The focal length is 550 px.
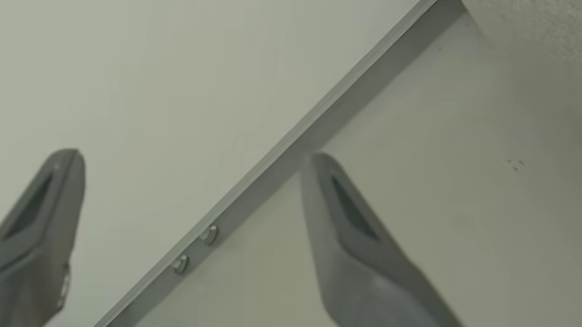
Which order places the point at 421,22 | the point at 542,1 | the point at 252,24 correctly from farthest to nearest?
1. the point at 421,22
2. the point at 252,24
3. the point at 542,1

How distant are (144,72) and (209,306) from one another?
396mm

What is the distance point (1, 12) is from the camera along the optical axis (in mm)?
605

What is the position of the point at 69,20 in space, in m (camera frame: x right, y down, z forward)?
(-0.274, -0.179, 0.634)

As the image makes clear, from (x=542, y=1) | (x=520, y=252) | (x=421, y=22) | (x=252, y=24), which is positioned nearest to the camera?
(x=542, y=1)

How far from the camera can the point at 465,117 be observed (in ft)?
2.312

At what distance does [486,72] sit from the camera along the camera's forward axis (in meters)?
0.714

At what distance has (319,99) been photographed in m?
0.801

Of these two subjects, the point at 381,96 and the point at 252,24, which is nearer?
the point at 252,24

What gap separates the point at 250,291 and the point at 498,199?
1.222 ft

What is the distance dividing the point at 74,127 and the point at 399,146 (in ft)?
1.445

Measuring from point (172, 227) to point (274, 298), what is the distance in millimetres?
203

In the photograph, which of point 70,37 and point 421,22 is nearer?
point 70,37

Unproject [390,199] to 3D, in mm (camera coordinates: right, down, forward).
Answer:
(121, 44, 723)

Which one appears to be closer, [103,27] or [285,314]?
[103,27]

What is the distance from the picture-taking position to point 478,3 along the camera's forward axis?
0.407m

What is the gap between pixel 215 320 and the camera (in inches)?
33.34

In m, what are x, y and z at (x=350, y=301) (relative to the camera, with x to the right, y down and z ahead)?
(0.009, 0.022, 0.091)

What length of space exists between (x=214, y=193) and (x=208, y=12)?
29.5 centimetres

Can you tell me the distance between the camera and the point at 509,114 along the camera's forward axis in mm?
661

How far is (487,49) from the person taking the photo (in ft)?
2.400

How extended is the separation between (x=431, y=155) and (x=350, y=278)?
0.642 metres

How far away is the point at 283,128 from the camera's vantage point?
81.3 centimetres
